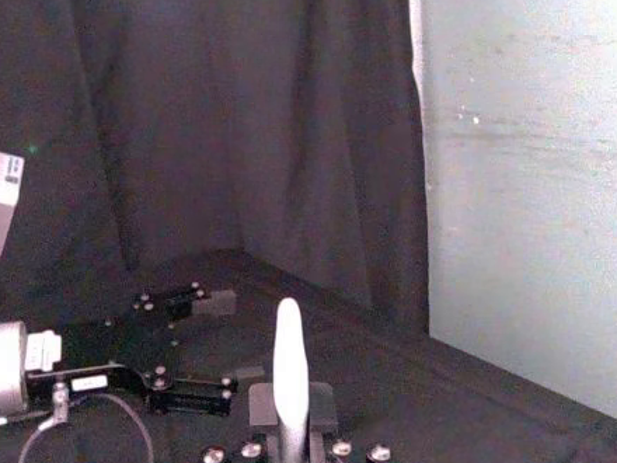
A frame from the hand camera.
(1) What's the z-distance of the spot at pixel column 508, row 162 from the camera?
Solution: Looks like 794 mm.
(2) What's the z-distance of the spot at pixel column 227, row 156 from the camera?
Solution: Looks like 797 mm.
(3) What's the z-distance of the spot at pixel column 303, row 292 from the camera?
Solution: Looks like 670 mm.
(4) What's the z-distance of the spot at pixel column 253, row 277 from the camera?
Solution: Looks like 717 mm.
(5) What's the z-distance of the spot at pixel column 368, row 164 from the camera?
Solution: Looks like 885 mm.
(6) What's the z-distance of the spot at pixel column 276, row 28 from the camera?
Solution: Looks like 748 mm.
